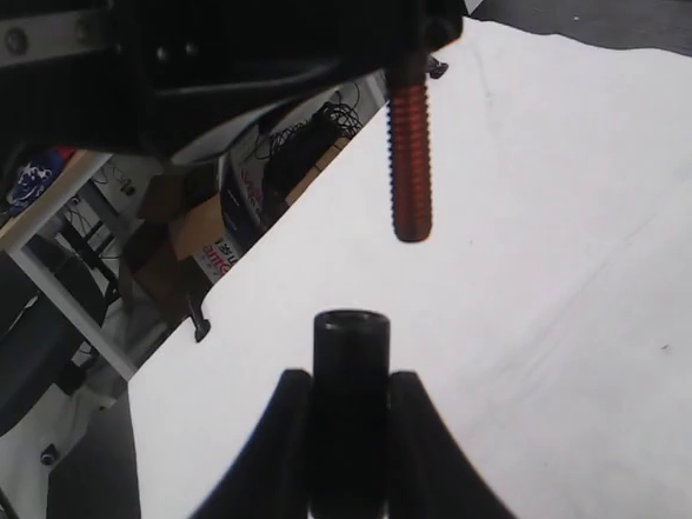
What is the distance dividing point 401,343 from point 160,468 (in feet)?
0.798

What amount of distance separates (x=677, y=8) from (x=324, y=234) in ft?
1.305

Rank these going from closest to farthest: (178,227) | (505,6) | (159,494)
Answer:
(159,494) < (505,6) < (178,227)

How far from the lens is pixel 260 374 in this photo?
52.4 cm

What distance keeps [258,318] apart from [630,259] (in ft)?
1.134

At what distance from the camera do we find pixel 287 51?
11.1cm

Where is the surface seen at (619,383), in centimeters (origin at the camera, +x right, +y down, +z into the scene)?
(15.7, 7.1, 33.2)

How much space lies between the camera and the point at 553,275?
1.331ft

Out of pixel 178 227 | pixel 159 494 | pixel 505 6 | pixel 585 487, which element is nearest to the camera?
pixel 585 487

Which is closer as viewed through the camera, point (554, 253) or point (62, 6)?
point (62, 6)

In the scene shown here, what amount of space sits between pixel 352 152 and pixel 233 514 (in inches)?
24.95

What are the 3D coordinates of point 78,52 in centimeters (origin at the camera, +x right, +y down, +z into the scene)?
(-6.0, -4.7, 13.3)

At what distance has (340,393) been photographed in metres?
0.109

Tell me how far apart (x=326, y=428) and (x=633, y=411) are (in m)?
0.269

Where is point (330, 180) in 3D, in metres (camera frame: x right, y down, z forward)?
(-0.019, -0.093, 0.677)

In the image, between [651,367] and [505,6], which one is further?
[505,6]

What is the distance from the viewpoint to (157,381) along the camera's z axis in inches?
23.99

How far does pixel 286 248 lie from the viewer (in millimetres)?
636

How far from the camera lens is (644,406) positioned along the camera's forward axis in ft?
1.036

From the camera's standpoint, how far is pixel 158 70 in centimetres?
12.1

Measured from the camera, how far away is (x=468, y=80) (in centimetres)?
63.9

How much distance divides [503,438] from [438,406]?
0.053 meters
